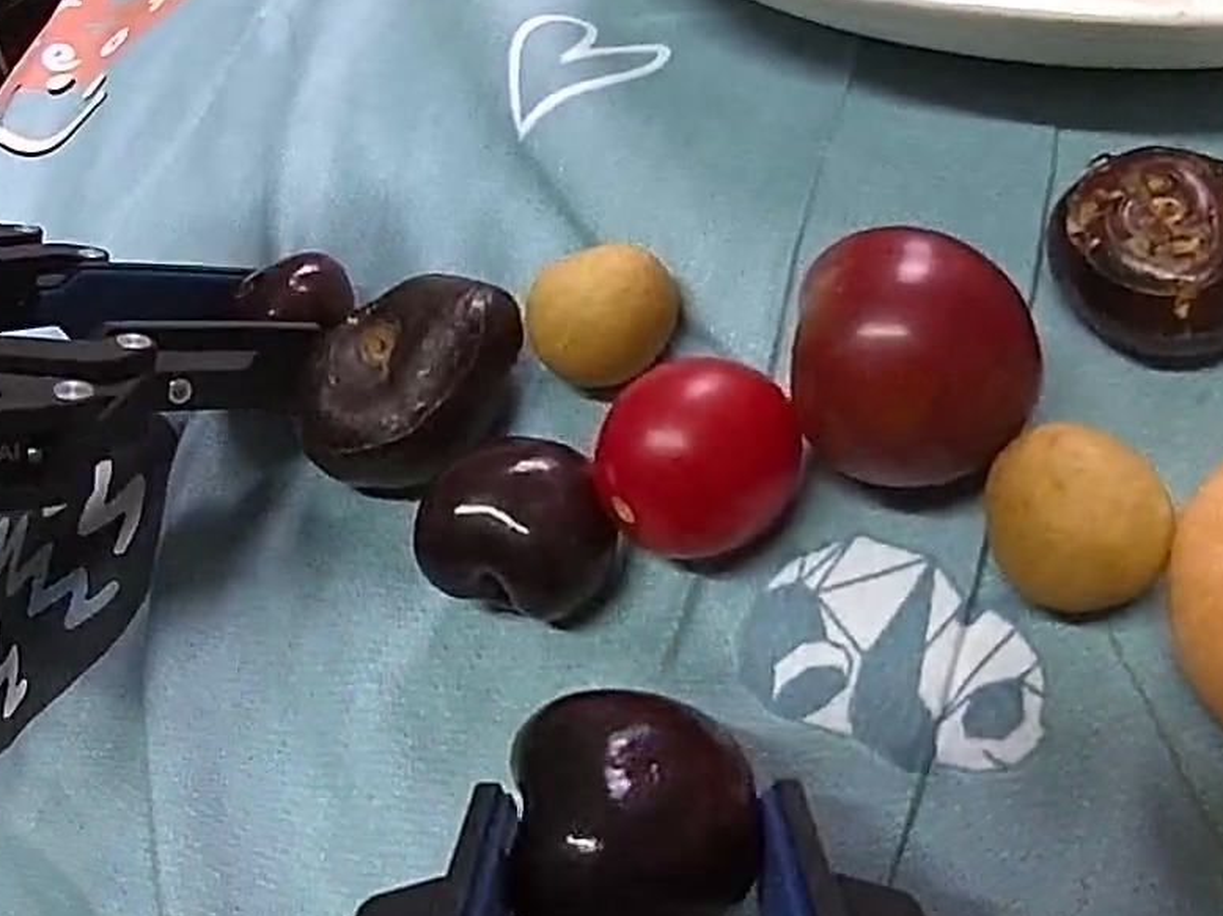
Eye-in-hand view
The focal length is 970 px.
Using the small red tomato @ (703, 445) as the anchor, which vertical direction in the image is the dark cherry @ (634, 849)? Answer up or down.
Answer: down
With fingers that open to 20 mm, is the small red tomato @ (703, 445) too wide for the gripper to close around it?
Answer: yes
